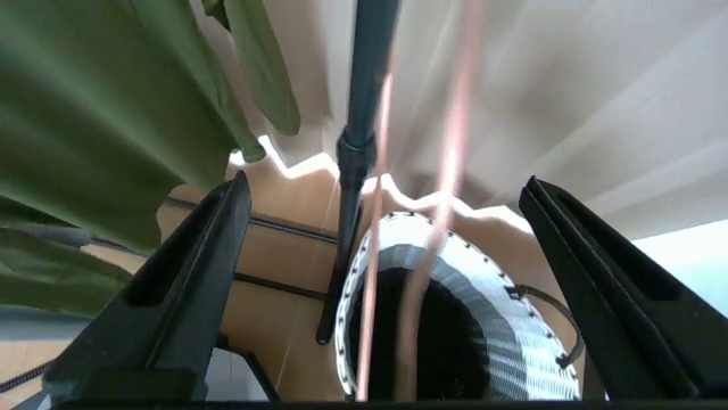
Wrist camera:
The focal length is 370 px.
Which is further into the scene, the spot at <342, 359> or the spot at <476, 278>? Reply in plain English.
That's the spot at <476, 278>.

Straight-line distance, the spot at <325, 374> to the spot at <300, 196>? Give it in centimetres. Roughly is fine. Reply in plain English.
Around 48 cm.

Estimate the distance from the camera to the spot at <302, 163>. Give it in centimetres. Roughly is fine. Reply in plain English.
Looks like 106 cm.

